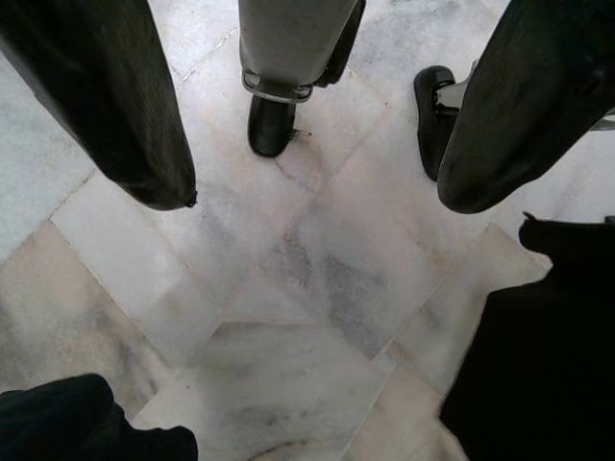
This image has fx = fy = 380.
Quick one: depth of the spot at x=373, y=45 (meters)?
Roughly 0.608 meters.
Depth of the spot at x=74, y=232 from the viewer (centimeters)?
Roughly 57.6 centimeters.
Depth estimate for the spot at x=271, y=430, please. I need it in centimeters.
Roughly 63.2 centimeters.
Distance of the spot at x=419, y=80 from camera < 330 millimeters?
No.
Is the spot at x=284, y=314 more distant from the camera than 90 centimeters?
No.
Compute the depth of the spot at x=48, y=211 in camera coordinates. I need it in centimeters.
Roughly 57.0 centimeters.
